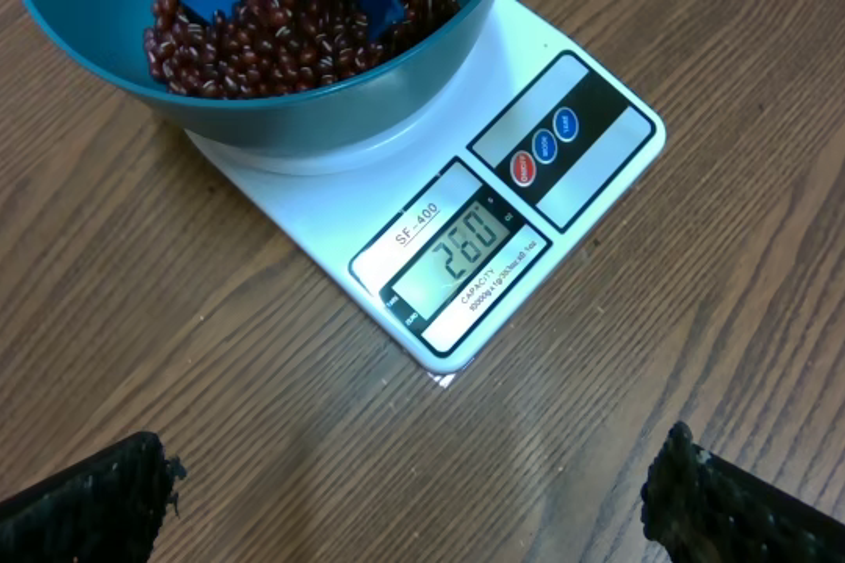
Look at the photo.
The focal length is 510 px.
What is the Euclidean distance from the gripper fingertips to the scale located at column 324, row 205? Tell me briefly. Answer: Roughly 14.3 cm.
